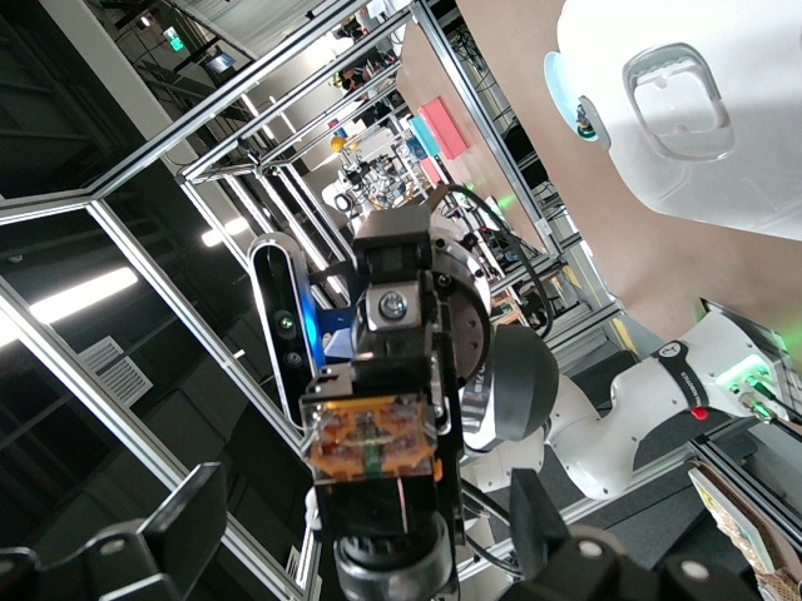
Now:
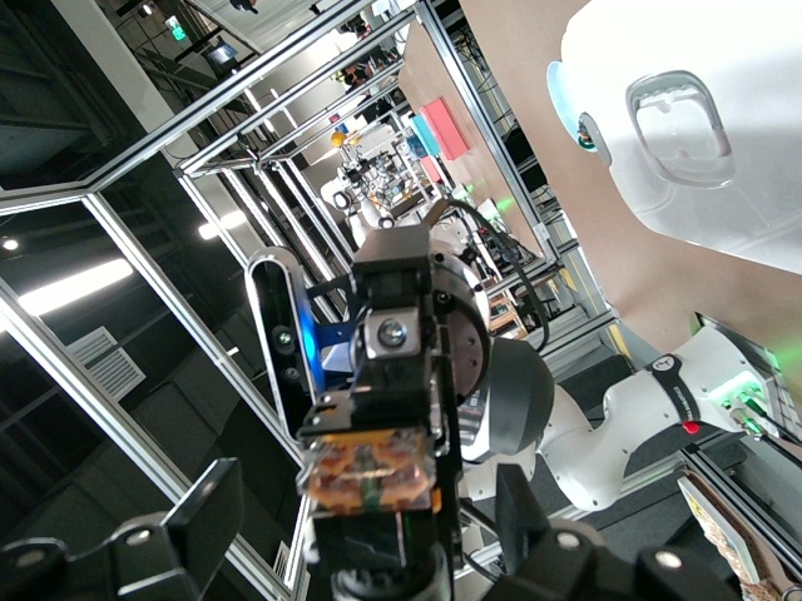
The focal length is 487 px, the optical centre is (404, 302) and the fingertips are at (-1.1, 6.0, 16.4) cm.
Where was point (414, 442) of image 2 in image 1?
[415, 409]
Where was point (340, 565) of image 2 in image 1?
[342, 533]
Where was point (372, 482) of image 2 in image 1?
[374, 449]
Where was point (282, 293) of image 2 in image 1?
[284, 278]
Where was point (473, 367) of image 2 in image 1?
[474, 349]
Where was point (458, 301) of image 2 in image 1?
[458, 283]
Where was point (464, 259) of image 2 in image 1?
[465, 245]
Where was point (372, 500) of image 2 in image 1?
[374, 466]
